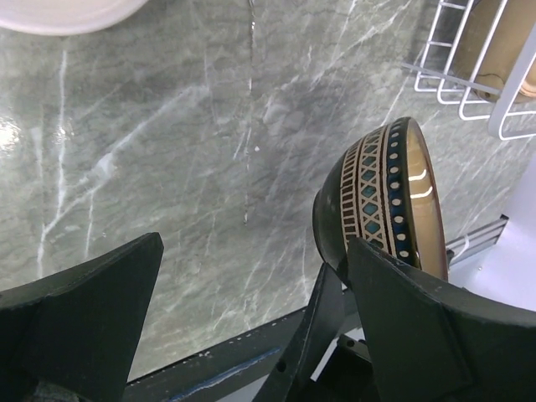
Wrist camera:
Determine whether the white bowl at x=42, y=17 is positioned to the right of the gripper in the frame. (Y/N) Answer: N
How far back from the lens is the white bowl at x=42, y=17? Answer: Around 13 centimetres
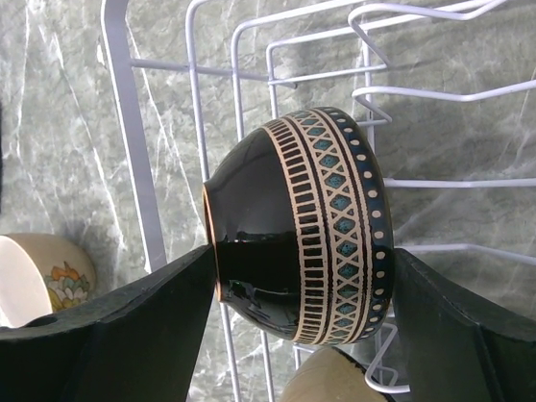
Determine whether the beige bowl at x=48, y=275 is positioned to the right of the gripper in the frame. (Y/N) Answer: N
How far back from the lens is the beige bowl at x=48, y=275? Answer: Around 34 centimetres
